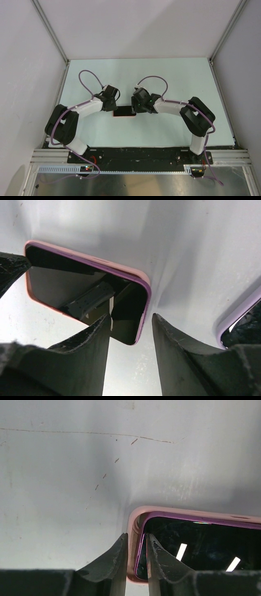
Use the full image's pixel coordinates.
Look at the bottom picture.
Along the gripper's forward direction, how far do the fingertips have left to the thin salmon-pink phone case at (176,511)?
(1) 23mm (2) 47mm
Answer:
1
the glossy black flat phone at (200,544) less than 70mm from the end effector fingertips
(1) No (2) Yes
Answer:
2
Looking at this frame, should the TCP go left to align with the thin salmon-pink phone case at (176,511)?
(1) No (2) Yes
Answer:
1
